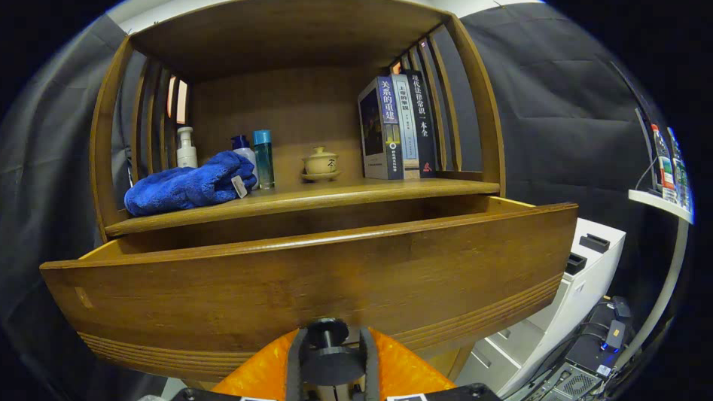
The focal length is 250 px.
### What's the additional depth of the teal bottle at (264,156) compared with the spot at pixel (423,299)?
A: 35 centimetres
B: 68 centimetres
C: 133 centimetres
D: 257 centimetres
A

### ok so the small lidded tea bowl at (321,164) and the countertop at (373,191), which one is further away from the camera in this shot
A: the small lidded tea bowl
B: the countertop
A

### What is the distance between the camera and the crumpled blue cloth at (189,184)?
A: 26 centimetres
B: 192 centimetres
C: 99 centimetres
D: 51 centimetres
A

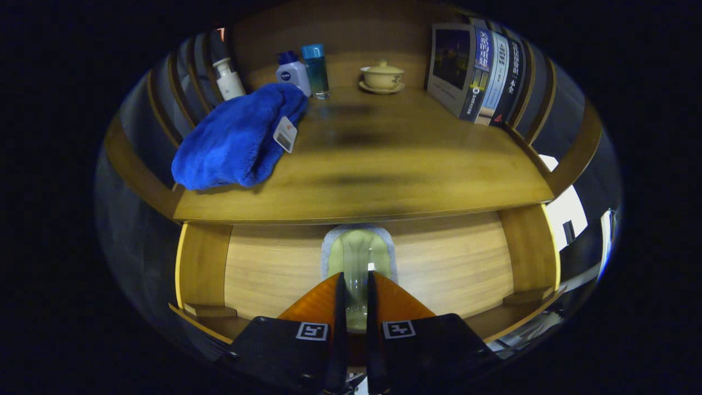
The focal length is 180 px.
### What's the additional depth of the saucer at (382,90) compared with the fluffy blue towel at (236,138)?
A: 15 centimetres
B: 7 centimetres
C: 29 centimetres
A

### ok so the spot at pixel (358,144) and the wooden countertop at (418,174), which one is further away from the camera in this shot
A: the spot at pixel (358,144)
B: the wooden countertop at (418,174)
A

### What is the distance between the camera and the spot at pixel (418,275)?
A: 34 centimetres
B: 22 centimetres
B

